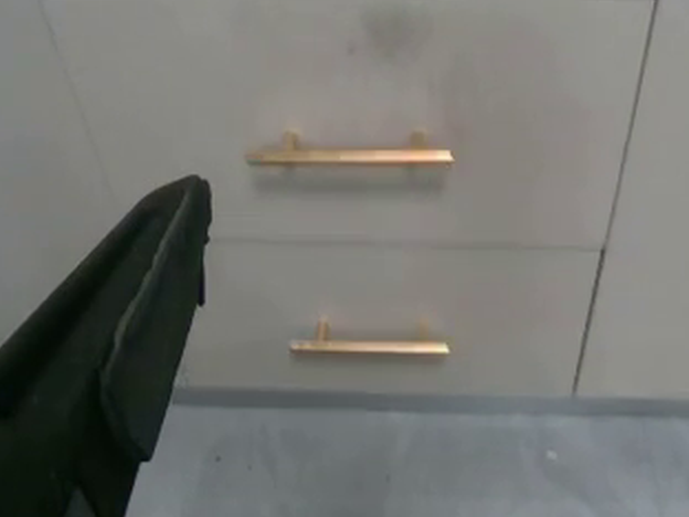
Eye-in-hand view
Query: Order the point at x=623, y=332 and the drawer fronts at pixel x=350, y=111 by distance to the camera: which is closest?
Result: The drawer fronts at pixel x=350, y=111
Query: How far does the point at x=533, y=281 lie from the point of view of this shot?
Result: 668 millimeters
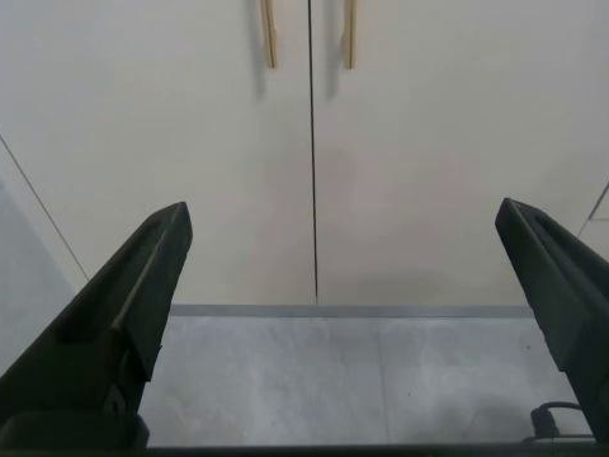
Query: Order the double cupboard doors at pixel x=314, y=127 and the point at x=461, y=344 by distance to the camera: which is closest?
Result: The double cupboard doors at pixel x=314, y=127
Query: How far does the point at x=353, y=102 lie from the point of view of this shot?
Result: 488 millimeters
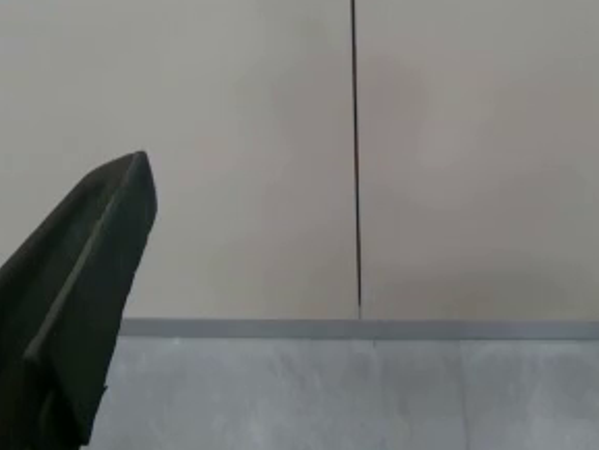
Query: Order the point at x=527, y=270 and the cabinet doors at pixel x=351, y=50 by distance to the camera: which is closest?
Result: The cabinet doors at pixel x=351, y=50
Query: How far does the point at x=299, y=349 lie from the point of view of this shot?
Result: 865 millimeters
